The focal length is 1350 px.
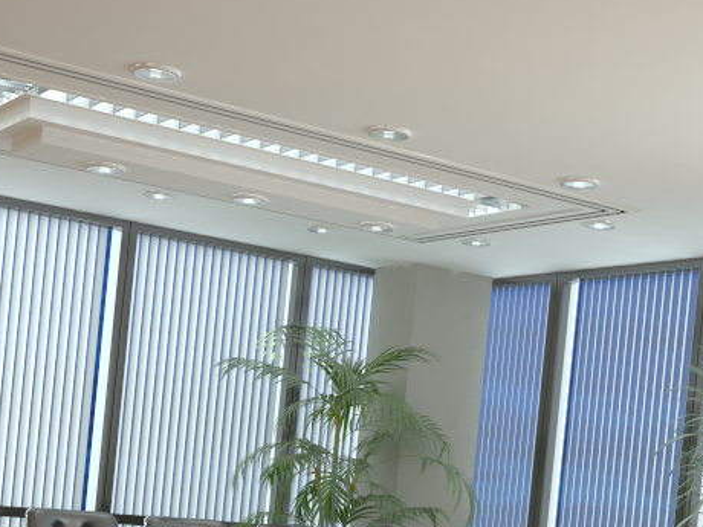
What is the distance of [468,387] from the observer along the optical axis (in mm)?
11410

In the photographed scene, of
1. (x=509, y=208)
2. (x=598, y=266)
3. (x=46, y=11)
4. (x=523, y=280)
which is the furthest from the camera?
(x=523, y=280)

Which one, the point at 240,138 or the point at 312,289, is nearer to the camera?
the point at 240,138

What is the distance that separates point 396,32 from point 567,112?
4.09 ft

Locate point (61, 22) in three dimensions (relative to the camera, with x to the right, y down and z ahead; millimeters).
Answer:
(-1218, -1001, 5810)

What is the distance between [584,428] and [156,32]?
236 inches

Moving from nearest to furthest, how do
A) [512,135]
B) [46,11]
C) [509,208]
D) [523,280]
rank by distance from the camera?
[46,11], [512,135], [509,208], [523,280]

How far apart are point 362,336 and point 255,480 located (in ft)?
5.30

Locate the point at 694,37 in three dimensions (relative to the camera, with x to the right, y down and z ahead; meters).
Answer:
(1.29, -0.83, 5.37)

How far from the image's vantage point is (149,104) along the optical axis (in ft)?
23.0

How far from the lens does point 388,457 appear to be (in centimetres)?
1108

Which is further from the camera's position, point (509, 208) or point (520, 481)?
point (520, 481)

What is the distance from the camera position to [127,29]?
5.84 metres

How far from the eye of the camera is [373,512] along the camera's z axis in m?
10.2

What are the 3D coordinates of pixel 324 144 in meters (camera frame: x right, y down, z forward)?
(-0.15, -0.63, 7.46)

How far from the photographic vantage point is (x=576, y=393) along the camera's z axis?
10.9 m

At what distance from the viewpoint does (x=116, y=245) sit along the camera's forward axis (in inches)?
412

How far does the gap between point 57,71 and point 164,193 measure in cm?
276

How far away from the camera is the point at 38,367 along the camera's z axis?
10.1 meters

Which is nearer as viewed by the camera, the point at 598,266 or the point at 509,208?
the point at 509,208

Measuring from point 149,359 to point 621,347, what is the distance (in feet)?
12.1

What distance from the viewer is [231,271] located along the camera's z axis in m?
11.1

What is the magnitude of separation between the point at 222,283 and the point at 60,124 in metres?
3.98
